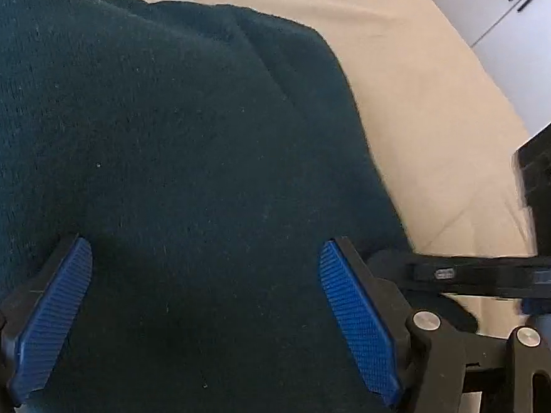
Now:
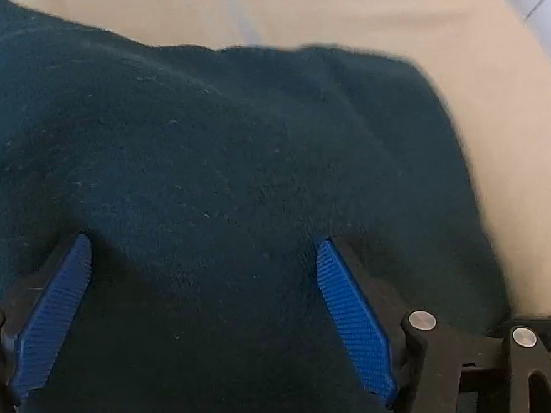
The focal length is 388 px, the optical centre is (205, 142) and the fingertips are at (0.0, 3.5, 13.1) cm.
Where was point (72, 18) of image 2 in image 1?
out of view
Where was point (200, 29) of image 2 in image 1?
out of view
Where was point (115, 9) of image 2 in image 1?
out of view
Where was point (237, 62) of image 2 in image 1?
[163, 11]
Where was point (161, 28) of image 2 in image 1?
out of view
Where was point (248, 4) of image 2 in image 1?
out of view
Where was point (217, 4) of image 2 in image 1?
out of view
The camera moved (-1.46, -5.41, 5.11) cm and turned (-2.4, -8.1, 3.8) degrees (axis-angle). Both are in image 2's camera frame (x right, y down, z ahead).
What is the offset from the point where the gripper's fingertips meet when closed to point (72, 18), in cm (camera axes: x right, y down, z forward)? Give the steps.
Match in image 1: out of view, so can't triangulate
Estimated depth ≈ 20.4 cm
Right of the camera ≈ -7.6 cm
Down from the camera ≈ -7.1 cm
Offset = (right, down, depth) - fingertips = (-7.6, -7.1, 20.4) - (0.0, 3.5, 13.1) = (-7.6, -10.6, 7.3) cm
Is that point where the fingertips would close? no
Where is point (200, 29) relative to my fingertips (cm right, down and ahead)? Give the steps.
Match in image 1: out of view, so can't triangulate
Estimated depth ≈ 23.2 cm
Right of the camera ≈ -0.3 cm
Down from the camera ≈ -7.0 cm
Offset = (right, down, depth) - fingertips = (-0.3, -7.0, 23.2) - (0.0, 3.5, 13.1) = (-0.3, -10.5, 10.1) cm
Is that point where the fingertips would close? no
